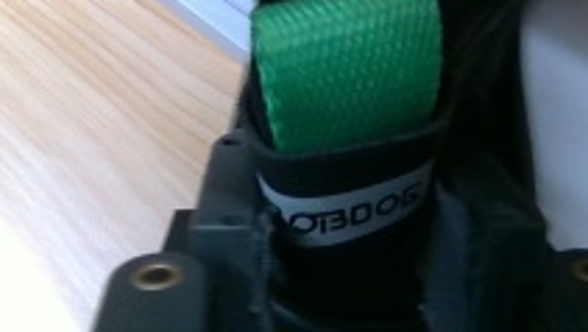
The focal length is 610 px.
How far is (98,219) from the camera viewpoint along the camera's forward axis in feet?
0.586

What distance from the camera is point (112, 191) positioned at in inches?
7.11

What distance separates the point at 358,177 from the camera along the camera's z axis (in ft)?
0.276

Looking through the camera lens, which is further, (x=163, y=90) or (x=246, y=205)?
(x=163, y=90)

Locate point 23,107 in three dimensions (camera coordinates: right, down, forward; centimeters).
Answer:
(-8.7, -1.9, 19.3)

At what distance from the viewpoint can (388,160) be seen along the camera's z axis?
0.084 m

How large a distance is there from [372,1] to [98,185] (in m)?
0.127

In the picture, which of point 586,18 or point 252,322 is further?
point 586,18

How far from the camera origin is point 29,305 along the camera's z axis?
0.173 meters

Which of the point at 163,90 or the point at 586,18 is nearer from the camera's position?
the point at 586,18

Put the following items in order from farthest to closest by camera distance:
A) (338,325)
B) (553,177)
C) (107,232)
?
(107,232)
(553,177)
(338,325)

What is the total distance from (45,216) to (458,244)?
5.49 inches

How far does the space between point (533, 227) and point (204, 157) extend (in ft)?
0.396

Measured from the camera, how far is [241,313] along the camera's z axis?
7.9cm

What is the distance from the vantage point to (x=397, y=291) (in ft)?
0.352

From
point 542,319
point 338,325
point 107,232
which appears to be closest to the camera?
point 542,319

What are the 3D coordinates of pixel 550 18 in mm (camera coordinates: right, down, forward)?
(72, -42, 168)

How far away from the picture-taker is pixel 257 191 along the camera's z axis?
8.8cm

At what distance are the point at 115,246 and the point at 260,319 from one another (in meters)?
0.107

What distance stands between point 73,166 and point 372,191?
126 millimetres

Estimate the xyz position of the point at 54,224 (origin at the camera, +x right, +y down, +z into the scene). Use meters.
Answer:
(-0.071, 0.017, 0.180)

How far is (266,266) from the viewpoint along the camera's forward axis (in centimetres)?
8.2

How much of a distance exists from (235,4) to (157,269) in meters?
0.127
